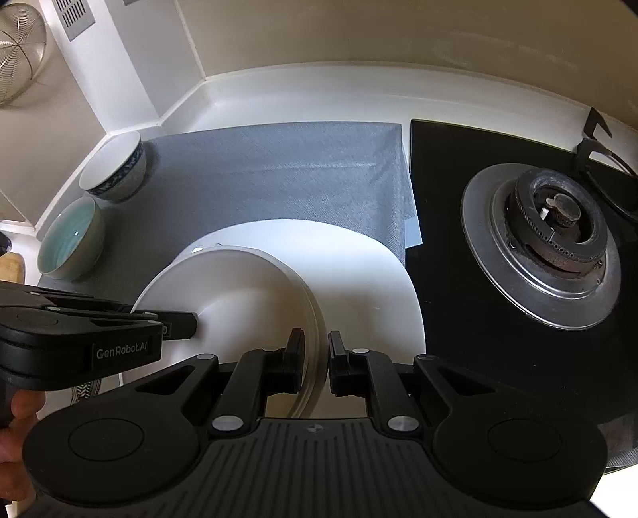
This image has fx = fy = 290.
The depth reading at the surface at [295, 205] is 29.2 cm.
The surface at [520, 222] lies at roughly 21.0 cm from the camera.
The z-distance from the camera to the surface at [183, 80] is 39.3 cm.
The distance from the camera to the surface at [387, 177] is 28.7 cm.
